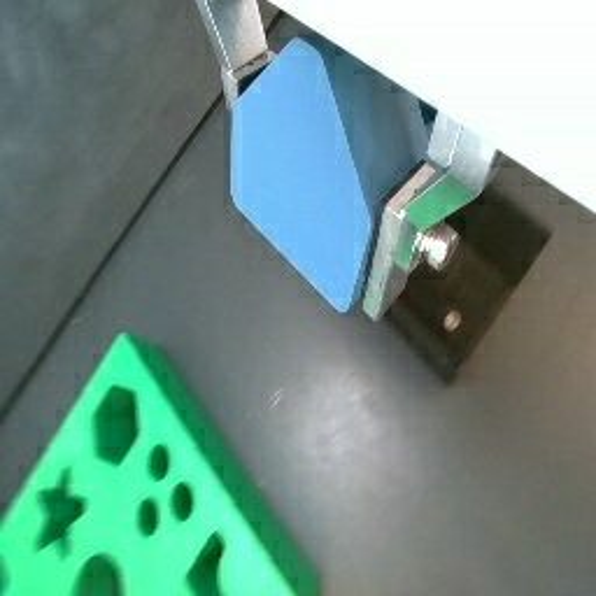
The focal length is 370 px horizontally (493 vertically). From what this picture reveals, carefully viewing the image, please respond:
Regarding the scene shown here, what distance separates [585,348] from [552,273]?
1.81 inches

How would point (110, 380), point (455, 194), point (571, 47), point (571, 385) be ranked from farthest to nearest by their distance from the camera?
point (110, 380)
point (571, 385)
point (455, 194)
point (571, 47)

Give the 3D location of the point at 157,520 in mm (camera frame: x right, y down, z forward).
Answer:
(-113, 139, 305)

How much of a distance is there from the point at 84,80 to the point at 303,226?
0.343m

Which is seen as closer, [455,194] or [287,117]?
[455,194]

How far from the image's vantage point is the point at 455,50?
0.212 ft

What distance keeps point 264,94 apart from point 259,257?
0.750 ft

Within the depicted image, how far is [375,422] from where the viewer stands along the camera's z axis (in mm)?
296

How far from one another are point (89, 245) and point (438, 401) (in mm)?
377

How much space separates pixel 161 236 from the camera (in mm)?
402

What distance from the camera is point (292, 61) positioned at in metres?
0.118

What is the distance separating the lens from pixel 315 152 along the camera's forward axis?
0.124 meters

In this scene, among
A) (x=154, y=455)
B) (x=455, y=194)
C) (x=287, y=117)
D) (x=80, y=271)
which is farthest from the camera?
(x=80, y=271)

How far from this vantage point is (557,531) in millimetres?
246

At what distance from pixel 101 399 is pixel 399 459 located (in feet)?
0.846

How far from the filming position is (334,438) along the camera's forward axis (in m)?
0.303

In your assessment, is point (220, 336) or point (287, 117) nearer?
point (287, 117)

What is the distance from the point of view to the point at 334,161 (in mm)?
120

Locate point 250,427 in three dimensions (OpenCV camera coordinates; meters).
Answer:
(-0.037, 0.086, 0.328)

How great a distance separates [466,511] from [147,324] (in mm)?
319

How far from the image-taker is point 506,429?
0.267m

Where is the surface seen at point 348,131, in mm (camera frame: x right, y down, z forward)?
(18, -40, 114)

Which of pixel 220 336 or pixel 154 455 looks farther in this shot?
pixel 220 336
